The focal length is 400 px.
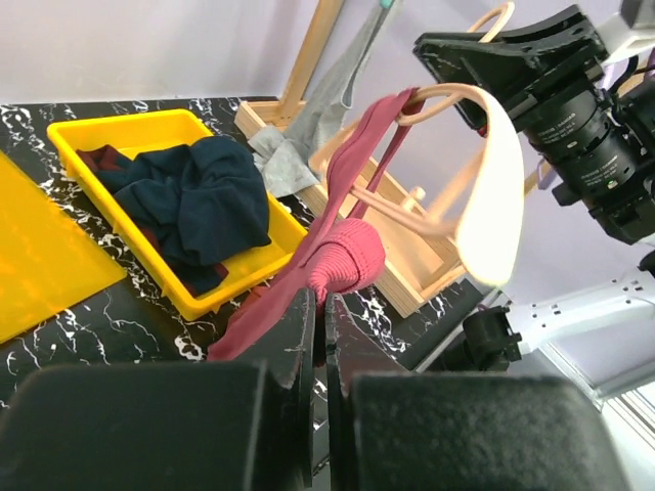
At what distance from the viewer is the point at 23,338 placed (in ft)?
1.452

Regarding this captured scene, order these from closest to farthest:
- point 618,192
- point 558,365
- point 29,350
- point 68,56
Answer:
point 618,192 < point 29,350 < point 68,56 < point 558,365

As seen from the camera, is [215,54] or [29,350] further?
[215,54]

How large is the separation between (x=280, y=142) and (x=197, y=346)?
460 millimetres

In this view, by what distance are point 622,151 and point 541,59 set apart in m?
0.112

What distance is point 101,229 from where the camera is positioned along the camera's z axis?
0.573 meters

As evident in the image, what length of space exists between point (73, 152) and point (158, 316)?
26.8cm

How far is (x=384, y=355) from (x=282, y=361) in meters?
0.022

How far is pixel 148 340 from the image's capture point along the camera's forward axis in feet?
1.645

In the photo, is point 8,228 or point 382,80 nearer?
point 8,228

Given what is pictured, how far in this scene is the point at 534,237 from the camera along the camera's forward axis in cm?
84.3

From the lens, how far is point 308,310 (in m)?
0.117

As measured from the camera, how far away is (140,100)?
2.640ft

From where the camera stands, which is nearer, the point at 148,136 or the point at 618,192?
the point at 618,192

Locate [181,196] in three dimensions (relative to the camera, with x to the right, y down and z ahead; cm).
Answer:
(-19.9, -7.1, 53.8)

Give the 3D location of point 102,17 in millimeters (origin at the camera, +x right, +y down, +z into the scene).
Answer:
(-372, -381, 649)

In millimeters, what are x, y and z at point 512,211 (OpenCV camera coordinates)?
(73, -15, 159)

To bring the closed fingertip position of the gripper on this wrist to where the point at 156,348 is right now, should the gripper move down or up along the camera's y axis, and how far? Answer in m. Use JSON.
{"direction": "down", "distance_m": 0.105}

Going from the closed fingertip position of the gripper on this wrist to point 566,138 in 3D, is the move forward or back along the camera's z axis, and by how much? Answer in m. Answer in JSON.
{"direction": "forward", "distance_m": 0.171}

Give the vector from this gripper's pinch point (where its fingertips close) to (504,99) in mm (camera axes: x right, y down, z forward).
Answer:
(140, -138, 164)

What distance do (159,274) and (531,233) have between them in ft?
2.407

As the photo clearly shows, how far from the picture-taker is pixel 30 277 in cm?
48.6

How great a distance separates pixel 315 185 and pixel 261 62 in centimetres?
39.2

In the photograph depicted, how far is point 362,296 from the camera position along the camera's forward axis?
2.355 feet

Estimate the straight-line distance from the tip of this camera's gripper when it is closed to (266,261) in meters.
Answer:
0.523

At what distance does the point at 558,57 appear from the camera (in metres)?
0.283

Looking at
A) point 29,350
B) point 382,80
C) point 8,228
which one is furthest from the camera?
point 382,80
